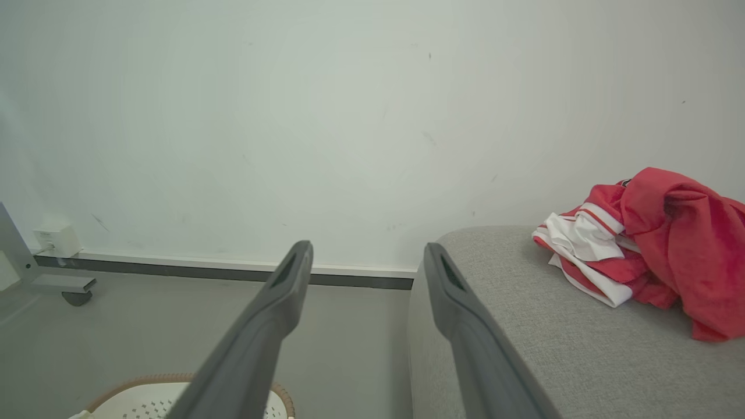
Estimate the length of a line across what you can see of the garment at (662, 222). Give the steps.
Physical span ≈ 12.5 cm
Endpoints: (633, 297), (681, 174)
Span in the image = √((681 - 633)² + (297 - 174)²) = 132 px
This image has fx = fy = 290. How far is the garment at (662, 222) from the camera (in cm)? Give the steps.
Distance from the camera = focal length · physical span / span in the image = 290 · 12.5 / 132 = 27.5 cm
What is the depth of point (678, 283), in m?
0.237
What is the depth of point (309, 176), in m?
0.692
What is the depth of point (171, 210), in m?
0.757
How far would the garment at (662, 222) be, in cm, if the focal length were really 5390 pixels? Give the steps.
Distance from the camera = focal length · physical span / span in the image = 5390 · 12.5 / 132 = 510.4 cm
